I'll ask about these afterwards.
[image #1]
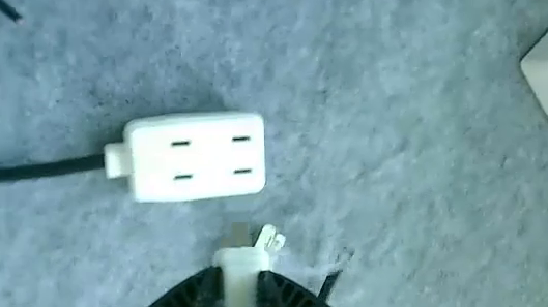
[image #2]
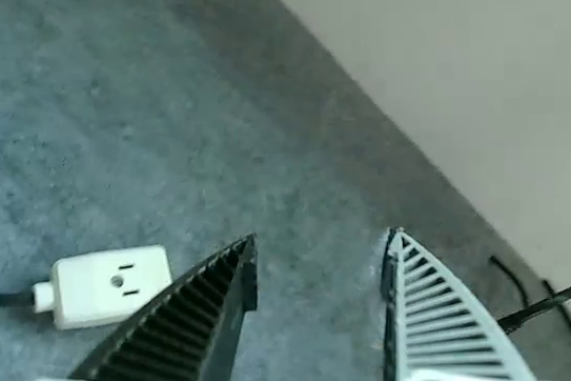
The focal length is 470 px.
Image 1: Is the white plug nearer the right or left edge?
Left
